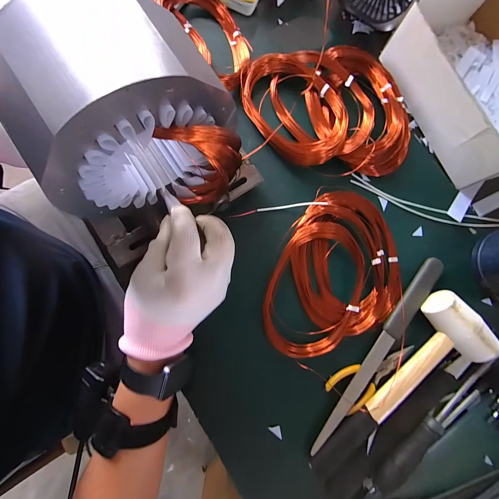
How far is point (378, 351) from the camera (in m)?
0.283
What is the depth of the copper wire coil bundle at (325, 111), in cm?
34.0
